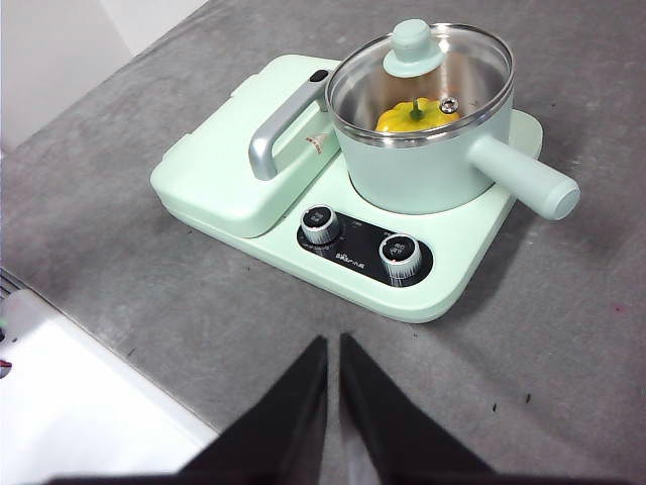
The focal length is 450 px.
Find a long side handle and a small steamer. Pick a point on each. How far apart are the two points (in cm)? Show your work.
Long side handle: at (524, 182), depth ≈ 32.6 cm
Small steamer: at (429, 161), depth ≈ 35.9 cm
Offset across the image ≈ 6.4 cm
Depth offset = 35.9 − 32.6 = 3.3 cm
Distance = √(offset across the image² + depth offset²) = √(6.4² + 3.3²) = 7.2 cm
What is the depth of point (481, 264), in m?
0.43
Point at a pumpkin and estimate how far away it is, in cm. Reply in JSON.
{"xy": [416, 116], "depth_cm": 39.8}
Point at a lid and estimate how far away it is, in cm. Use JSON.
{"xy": [422, 83], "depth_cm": 38.1}
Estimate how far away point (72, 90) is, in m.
1.33
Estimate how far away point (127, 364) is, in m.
0.46
